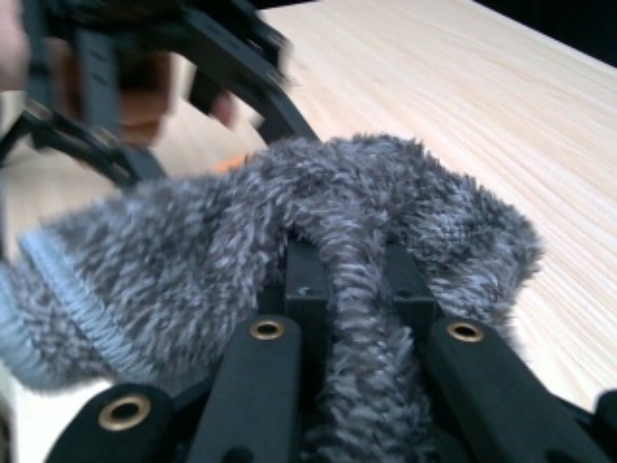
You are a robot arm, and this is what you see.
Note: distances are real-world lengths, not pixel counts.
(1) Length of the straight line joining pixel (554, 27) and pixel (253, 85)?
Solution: 1.636 m
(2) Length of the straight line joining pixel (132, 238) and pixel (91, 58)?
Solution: 0.098 m
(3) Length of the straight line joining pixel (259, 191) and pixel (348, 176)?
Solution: 0.020 m
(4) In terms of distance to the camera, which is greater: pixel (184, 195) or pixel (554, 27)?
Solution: pixel (554, 27)
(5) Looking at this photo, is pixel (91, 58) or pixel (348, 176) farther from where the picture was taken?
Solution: pixel (91, 58)
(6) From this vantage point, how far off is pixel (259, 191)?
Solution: 0.094 m
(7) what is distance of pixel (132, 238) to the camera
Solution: 0.088 m
